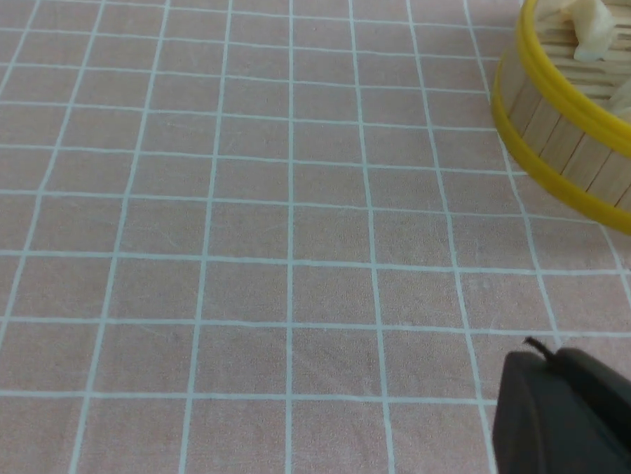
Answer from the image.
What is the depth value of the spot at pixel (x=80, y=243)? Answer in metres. 0.352 m
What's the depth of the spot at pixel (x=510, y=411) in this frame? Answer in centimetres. 10.7 cm
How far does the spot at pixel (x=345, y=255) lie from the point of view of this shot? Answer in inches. 14.3 in
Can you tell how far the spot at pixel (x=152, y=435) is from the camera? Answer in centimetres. 29.3 cm
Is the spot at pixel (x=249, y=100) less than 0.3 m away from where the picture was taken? no
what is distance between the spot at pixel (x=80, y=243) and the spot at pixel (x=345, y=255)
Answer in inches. 5.9 in
